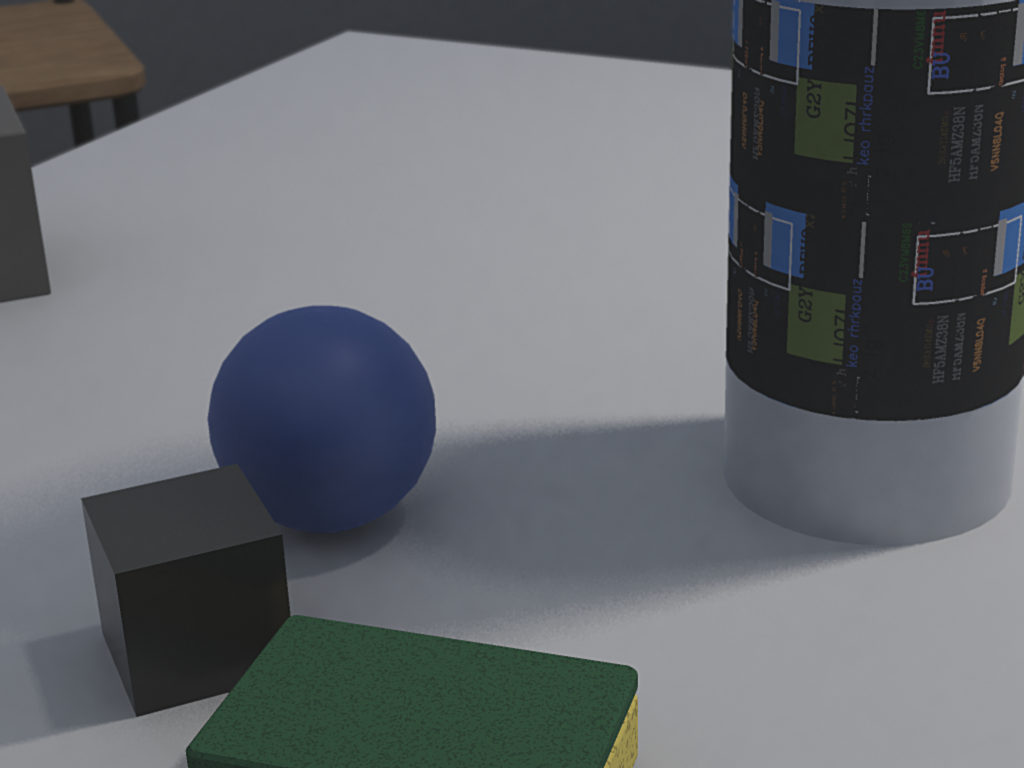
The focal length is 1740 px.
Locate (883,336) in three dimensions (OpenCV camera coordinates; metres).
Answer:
(0.101, -0.013, 0.473)

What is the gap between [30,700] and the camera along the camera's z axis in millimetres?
446

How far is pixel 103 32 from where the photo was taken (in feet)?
7.002

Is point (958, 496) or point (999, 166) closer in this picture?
point (999, 166)

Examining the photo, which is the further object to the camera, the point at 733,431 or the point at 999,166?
the point at 733,431

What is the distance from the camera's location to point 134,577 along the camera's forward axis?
1.386ft

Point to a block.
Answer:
(185, 584)

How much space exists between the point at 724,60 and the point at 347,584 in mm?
3289

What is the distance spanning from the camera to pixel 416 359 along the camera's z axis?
506 mm

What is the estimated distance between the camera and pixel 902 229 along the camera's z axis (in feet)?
1.509

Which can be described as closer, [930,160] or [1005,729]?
[1005,729]

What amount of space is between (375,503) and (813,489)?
126mm

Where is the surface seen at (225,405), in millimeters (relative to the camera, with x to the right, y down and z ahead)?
(-81, 6, 491)

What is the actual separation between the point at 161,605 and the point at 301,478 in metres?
0.067

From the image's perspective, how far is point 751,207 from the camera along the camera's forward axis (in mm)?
485

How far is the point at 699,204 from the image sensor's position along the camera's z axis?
0.768 meters

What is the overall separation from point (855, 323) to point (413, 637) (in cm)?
15.1

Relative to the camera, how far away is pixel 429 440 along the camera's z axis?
504mm
